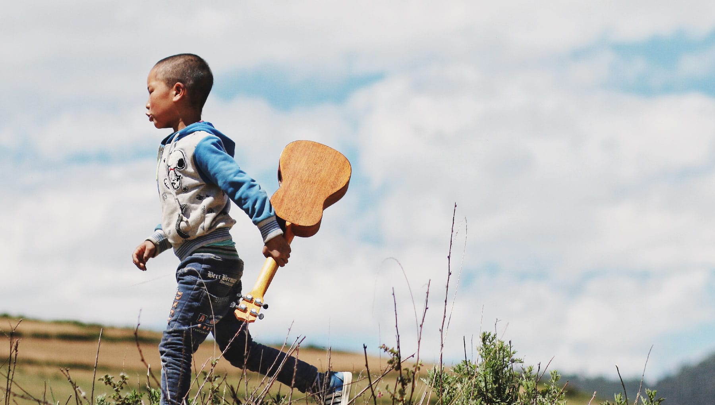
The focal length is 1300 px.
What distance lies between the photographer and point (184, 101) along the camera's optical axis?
617 cm

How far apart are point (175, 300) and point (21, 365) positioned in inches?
148

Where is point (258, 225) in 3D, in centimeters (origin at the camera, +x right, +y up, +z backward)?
(-42, -10, -555)

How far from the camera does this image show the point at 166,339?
571 centimetres

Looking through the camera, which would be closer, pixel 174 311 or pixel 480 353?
pixel 174 311

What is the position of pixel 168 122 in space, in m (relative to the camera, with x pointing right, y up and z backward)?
(-0.90, 0.38, -6.22)

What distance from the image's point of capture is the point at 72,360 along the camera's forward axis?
32.0 feet

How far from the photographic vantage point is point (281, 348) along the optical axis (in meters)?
5.93

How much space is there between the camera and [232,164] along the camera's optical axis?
5680 millimetres

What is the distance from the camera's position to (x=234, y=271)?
19.4 ft

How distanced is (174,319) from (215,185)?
25.5 inches

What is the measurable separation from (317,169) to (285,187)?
9.1 inches

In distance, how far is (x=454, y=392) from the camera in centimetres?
707

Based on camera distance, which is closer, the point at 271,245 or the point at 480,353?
the point at 271,245

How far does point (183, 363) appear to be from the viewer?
5.59 metres

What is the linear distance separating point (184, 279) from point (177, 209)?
337 mm

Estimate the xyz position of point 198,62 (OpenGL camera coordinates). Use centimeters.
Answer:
(-77, 68, -630)

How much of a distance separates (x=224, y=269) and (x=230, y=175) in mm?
468

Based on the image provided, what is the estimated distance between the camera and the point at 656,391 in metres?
6.68

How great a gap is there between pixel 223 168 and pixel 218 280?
0.51m

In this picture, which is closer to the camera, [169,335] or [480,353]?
[169,335]
